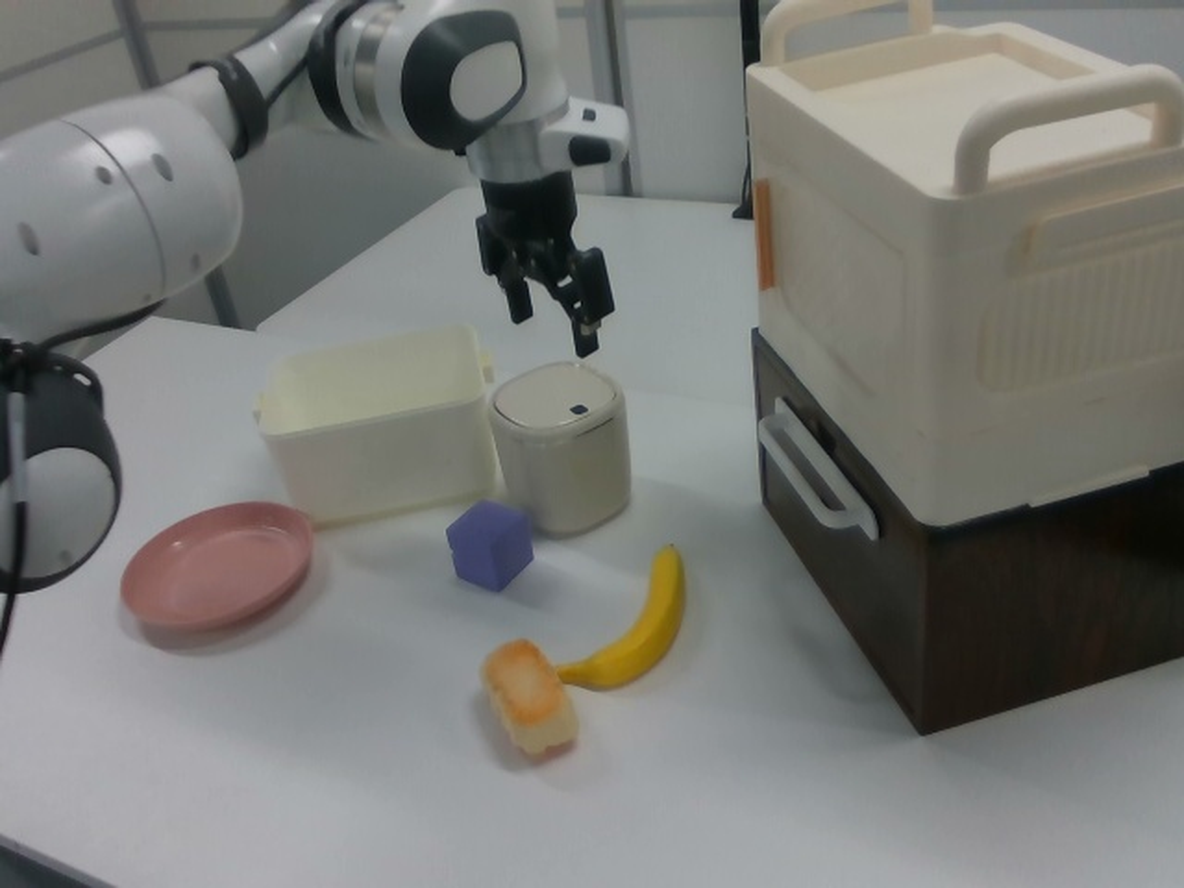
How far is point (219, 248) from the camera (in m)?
0.64
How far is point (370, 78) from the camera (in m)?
0.75
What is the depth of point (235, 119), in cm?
75.5
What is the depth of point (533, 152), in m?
0.85
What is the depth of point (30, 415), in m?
0.53
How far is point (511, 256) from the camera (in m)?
0.95
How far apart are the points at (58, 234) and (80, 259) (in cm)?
1.6
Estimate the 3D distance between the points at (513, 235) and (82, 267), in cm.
39.5
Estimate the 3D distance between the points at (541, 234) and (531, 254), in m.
0.04
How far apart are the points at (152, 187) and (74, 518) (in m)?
0.18
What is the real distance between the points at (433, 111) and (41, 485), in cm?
36.2
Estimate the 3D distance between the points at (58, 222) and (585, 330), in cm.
46.6
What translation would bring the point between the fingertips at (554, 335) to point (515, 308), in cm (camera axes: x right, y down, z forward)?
-3.6, -2.7, 1.4
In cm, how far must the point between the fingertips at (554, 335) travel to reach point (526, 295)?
5.0
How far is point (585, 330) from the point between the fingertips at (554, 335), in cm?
6.5
